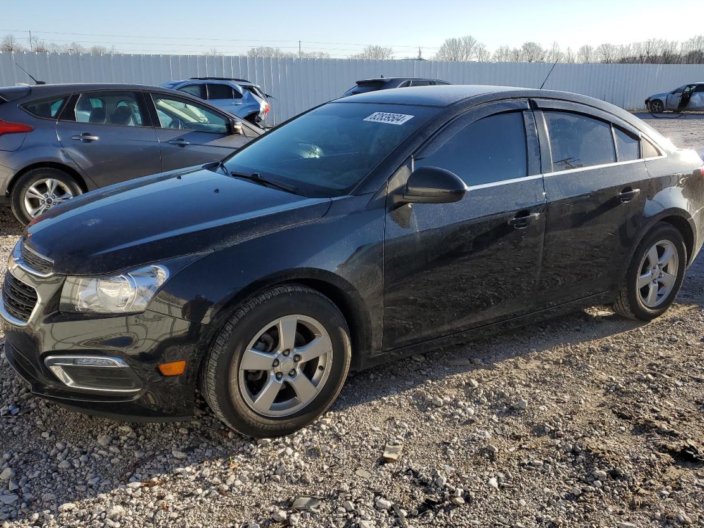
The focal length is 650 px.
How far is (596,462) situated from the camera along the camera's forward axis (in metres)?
3.17

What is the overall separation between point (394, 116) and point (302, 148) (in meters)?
0.61

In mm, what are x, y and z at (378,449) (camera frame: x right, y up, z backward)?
(133, -924, -3262)

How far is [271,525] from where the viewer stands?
2694mm

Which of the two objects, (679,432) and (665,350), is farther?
(665,350)

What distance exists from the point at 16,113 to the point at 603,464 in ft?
22.1

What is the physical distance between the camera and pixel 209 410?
355cm

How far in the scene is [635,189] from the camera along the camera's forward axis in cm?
460

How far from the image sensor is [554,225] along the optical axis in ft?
13.6

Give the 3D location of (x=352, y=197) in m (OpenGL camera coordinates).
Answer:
(0.00, 0.35, -3.45)

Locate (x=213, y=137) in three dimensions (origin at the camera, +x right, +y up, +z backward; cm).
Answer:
(-169, 154, -797)

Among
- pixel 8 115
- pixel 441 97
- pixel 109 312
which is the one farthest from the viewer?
pixel 8 115

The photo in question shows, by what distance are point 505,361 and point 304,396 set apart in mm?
1585

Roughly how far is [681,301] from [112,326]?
15.4 ft

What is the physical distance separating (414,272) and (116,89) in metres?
5.48

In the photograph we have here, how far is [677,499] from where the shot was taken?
9.54 feet

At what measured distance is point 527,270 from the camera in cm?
410

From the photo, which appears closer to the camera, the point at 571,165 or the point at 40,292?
the point at 40,292

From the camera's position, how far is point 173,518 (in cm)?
273

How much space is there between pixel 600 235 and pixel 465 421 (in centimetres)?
174

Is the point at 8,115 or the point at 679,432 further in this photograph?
the point at 8,115

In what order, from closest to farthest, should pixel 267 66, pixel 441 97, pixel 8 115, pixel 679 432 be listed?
pixel 679 432
pixel 441 97
pixel 8 115
pixel 267 66

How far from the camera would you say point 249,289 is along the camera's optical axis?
3.05 meters
